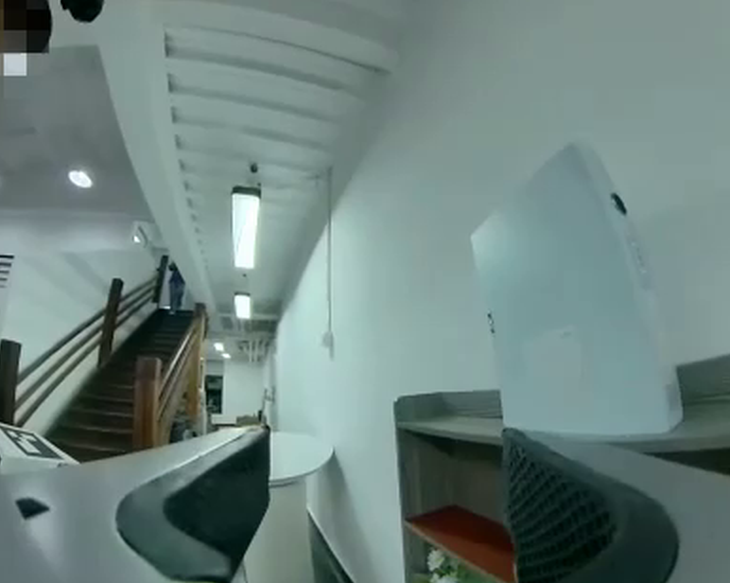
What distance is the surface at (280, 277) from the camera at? Looks like 12.5 ft.
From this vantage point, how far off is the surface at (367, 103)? About 4.6 ft.
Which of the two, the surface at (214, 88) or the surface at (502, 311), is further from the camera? the surface at (214, 88)
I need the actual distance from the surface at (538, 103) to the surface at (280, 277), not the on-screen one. Straight line: 12.1 ft.
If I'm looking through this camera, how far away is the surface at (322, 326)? 5.8 ft.
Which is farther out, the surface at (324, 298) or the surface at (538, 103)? It would be the surface at (324, 298).
